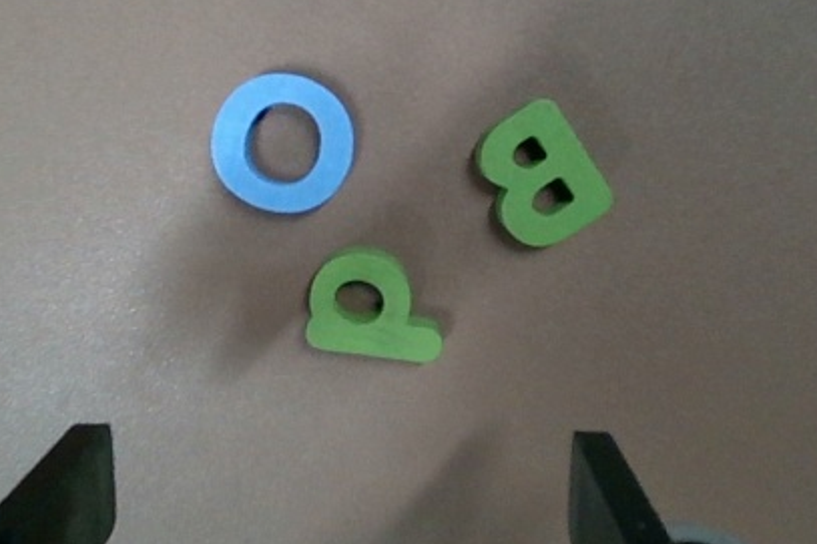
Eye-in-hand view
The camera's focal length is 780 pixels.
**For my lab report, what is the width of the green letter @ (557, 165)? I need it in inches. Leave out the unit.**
1

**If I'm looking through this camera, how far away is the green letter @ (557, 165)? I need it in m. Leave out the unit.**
0.18

